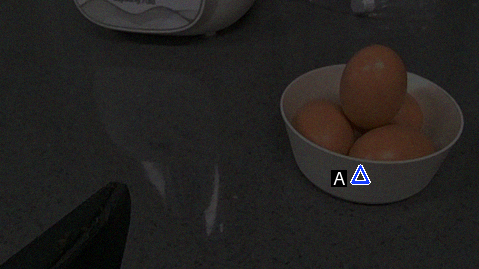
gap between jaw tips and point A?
17.0 centimeters.

